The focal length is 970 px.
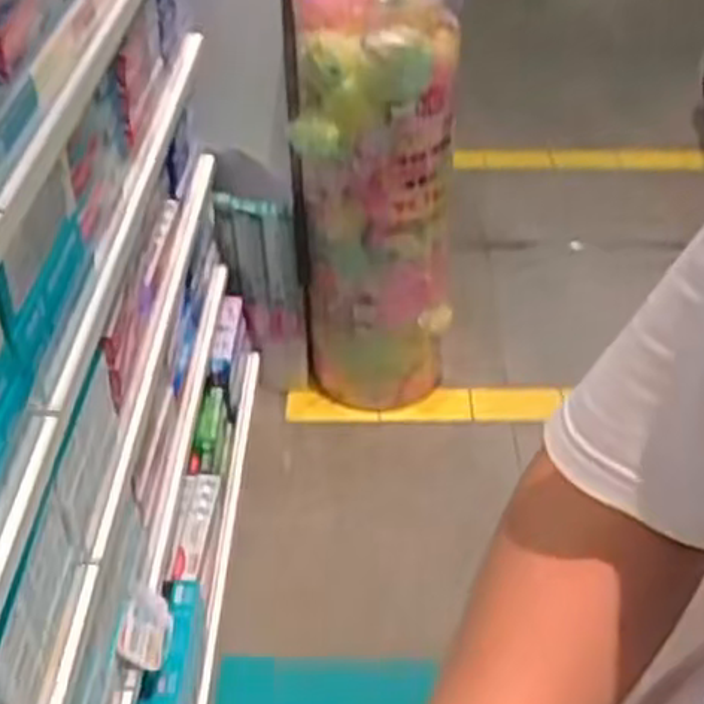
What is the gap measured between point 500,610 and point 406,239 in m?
1.453

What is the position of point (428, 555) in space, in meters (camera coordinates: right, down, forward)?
(0.145, 0.382, 1.860)

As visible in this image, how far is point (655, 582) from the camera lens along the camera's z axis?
0.446 meters

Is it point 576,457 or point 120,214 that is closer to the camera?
point 576,457

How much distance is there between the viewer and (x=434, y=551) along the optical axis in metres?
1.861

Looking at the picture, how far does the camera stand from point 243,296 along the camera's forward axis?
1.944 m

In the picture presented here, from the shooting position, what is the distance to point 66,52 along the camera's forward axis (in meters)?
1.006

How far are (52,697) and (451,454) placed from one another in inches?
44.13

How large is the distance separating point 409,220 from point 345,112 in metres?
0.250

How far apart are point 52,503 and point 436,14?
1102 mm

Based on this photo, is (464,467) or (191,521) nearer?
(191,521)

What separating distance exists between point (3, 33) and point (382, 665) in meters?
1.249

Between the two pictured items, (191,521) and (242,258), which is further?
(242,258)

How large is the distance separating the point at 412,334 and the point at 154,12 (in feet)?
2.989

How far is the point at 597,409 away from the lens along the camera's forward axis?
38.4 cm

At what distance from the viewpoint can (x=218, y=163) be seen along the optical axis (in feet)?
5.743

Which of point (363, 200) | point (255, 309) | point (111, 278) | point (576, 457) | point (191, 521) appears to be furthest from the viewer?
point (255, 309)

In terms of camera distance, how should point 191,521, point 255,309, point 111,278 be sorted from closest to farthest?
point 111,278
point 191,521
point 255,309

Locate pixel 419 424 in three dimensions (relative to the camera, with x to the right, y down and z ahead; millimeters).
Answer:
(145, 154, 2095)

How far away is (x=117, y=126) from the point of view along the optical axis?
1.197m

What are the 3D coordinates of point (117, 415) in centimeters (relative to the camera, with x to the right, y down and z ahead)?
(-28.6, 7.7, 119.3)

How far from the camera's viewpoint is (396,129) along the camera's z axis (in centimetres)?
173.3

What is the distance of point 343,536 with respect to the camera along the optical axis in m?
1.812
